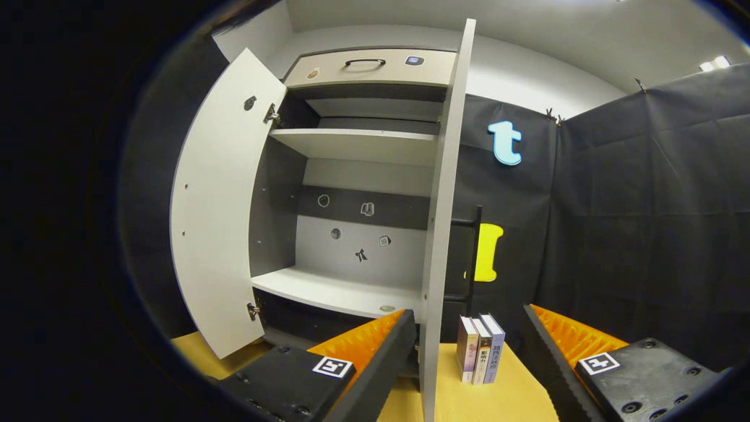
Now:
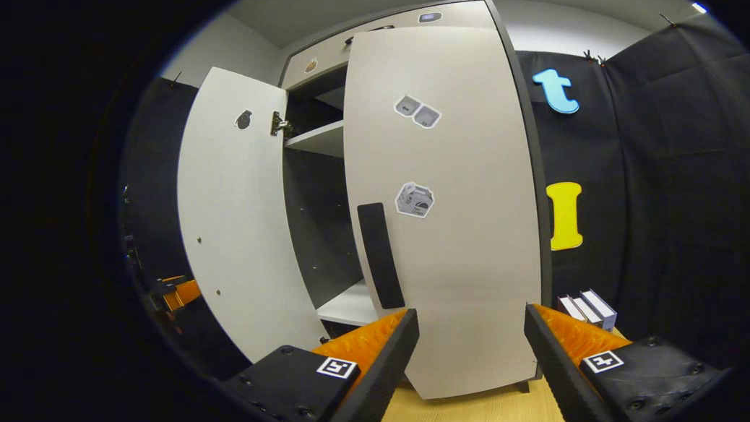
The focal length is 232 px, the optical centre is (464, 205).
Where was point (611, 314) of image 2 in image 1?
[500, 333]
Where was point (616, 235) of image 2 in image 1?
[529, 277]
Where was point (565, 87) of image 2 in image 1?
[514, 140]
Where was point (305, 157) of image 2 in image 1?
[280, 148]
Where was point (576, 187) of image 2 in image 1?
[499, 230]
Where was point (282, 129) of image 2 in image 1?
[272, 120]
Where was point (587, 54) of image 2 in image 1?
[548, 112]
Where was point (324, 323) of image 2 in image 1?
[254, 290]
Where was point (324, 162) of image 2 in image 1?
[292, 157]
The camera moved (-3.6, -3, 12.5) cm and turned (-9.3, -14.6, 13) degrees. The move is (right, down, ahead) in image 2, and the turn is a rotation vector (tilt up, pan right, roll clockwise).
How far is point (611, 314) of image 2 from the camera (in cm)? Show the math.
Same point in image 1: (500, 333)
Lens distortion: too large to triangulate
Depth by eye: about 40.5 cm
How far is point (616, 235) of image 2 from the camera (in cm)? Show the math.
Same point in image 1: (529, 277)
Lens distortion: too large to triangulate
Depth by eye: about 92.6 cm
